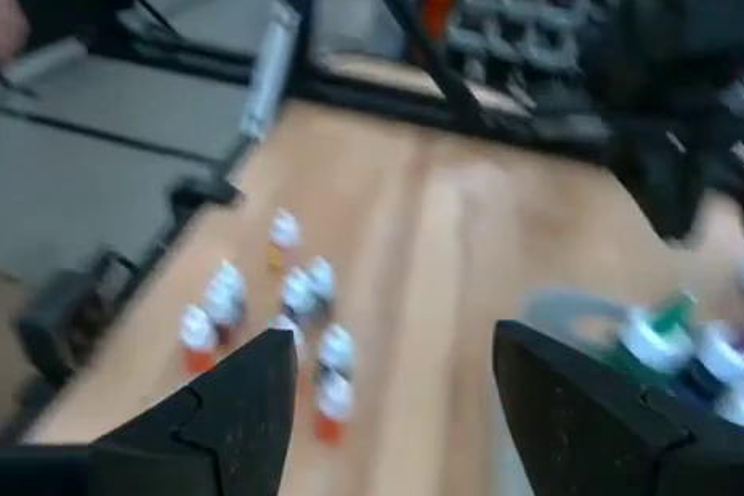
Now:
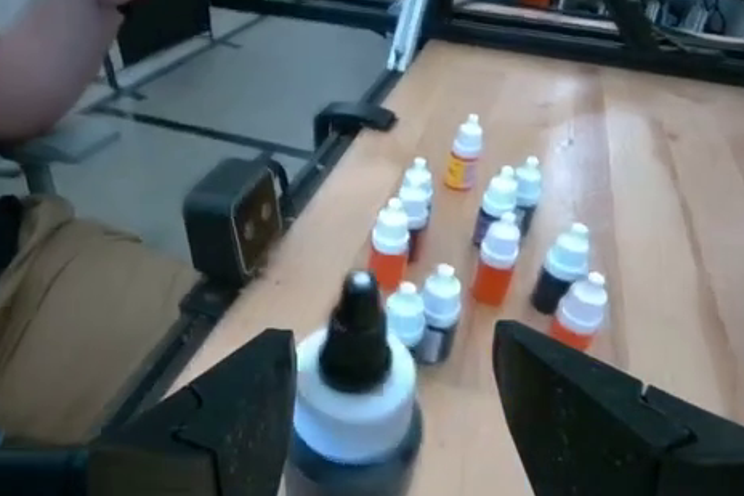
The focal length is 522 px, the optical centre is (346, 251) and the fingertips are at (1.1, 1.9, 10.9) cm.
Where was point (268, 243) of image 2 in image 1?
[101, 330]
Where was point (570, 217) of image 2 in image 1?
[365, 297]
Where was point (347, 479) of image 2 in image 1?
out of view
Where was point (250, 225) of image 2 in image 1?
[77, 329]
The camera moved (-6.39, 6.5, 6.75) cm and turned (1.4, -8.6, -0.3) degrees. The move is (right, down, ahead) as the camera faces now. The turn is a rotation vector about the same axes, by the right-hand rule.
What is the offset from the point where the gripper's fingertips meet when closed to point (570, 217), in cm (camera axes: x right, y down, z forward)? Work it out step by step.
Match in image 1: (365, 297)
Lens distortion: small
Without the rotation = (365, 297) rotated by (-1.4, 8.6, 0.3) degrees = (444, 311)
Shift in x = 444 - 570 = -126 px
Pixels from centre = 444 - 346 = 98 px
Depth = (focal length × move right - pixels from centre × move ahead) / shift = (522 × (-6.39) - 98 × 6.75) / (-126) = (-3335.58 - 661.5) / (-126) = -3997.08 / (-126) = 31.7 cm
Right of the camera = (x - centre x) × depth / focal length = (570 - 346) × 31.7 / 522 = 13.6 cm
Down from the camera = (y - centre y) × depth / focal length = (217 - 251) × 31.7 / 522 = -2.1 cm
From the fingertips = (right, down, depth) - fingertips = (13.6, -2.1, 31.7) - (1.1, 1.9, 10.9) = (12.5, -4.0, 20.8) cm
Between the fingers? no
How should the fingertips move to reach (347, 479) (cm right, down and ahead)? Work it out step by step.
Match in image 1: out of view, so can't triangulate
Estimated depth ≈ 10.8 cm
Right of the camera = (x - centre x) × depth / focal length = (347 - 346) × 10.8 / 522 = 0.0 cm
Down from the camera = (y - centre y) × depth / focal length = (479 - 251) × 10.8 / 522 = 4.7 cm
From the fingertips = (right, down, depth) - fingertips = (0.0, 4.7, 10.8) - (1.1, 1.9, 10.9) = (-1.1, 2.8, -0.1) cm
Between the fingers? no
